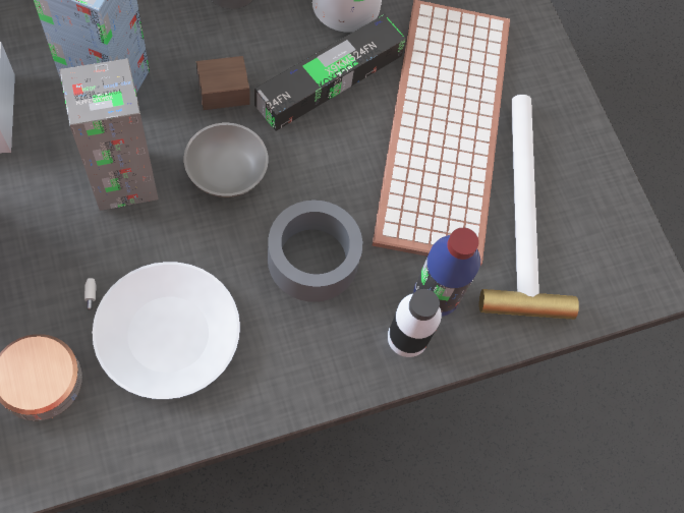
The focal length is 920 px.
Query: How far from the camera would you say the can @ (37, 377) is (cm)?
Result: roughly 94.5 cm
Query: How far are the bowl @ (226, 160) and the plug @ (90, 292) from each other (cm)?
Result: roughly 22.4 cm
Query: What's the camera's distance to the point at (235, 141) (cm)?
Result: roughly 110.1 cm
